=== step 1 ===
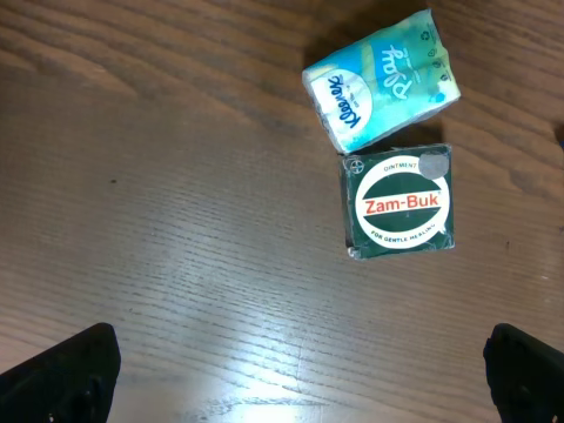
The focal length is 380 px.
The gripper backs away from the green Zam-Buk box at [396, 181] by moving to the left.
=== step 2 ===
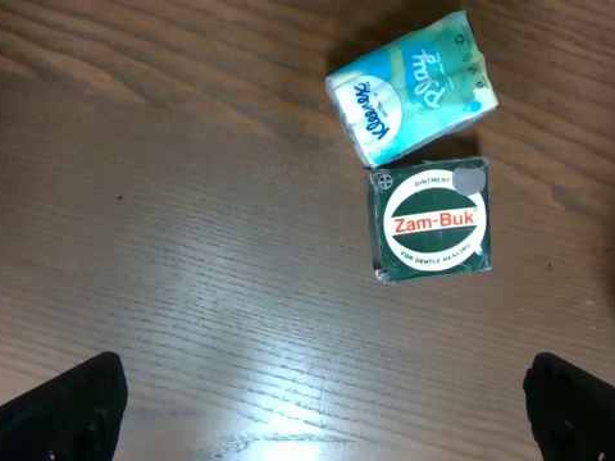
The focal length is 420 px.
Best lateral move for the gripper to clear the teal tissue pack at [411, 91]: left.
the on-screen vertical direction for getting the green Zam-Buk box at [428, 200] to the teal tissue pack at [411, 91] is up
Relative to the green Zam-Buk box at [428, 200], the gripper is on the left.
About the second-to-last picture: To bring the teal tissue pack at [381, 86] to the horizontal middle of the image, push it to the left.
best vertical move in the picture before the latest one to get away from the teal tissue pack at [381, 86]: down
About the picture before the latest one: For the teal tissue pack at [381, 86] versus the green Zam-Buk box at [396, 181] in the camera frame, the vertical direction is up.
